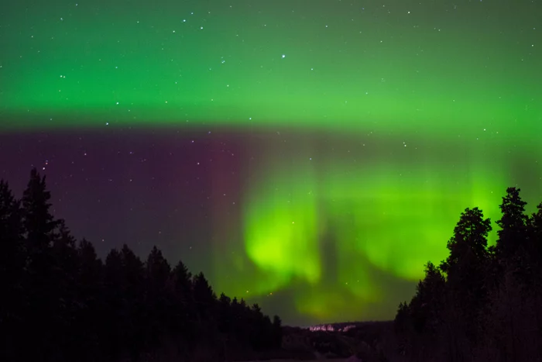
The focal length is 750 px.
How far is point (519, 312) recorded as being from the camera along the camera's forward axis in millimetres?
31641

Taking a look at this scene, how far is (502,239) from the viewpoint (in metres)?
53.4

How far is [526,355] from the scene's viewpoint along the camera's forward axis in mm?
31078

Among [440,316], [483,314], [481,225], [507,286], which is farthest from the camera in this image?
[481,225]

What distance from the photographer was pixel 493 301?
3291cm

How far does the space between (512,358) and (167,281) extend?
49.8m

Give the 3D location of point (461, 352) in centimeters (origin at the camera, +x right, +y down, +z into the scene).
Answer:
(987, 885, 3856)

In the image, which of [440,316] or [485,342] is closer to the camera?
[485,342]

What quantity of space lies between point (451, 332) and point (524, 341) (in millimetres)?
8528

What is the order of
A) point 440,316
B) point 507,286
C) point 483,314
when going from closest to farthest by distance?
point 507,286 → point 483,314 → point 440,316

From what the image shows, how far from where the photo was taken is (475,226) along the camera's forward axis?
2347 inches

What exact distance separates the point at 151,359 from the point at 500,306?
95.0 feet

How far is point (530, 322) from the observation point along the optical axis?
1241 inches

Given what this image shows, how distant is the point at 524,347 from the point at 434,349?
18125 millimetres

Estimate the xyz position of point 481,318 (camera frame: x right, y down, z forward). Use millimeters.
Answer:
(10884, 7109, 38469)

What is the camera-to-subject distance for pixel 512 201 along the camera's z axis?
2141 inches

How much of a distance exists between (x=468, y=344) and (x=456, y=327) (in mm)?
1108

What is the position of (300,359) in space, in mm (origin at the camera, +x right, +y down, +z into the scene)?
(3103, 19029, 79688)

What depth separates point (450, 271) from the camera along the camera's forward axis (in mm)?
62281

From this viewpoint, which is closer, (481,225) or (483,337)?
(483,337)

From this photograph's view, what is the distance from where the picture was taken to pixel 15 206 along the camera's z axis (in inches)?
1559

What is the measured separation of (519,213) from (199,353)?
85.4 feet

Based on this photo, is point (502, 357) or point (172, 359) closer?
point (502, 357)
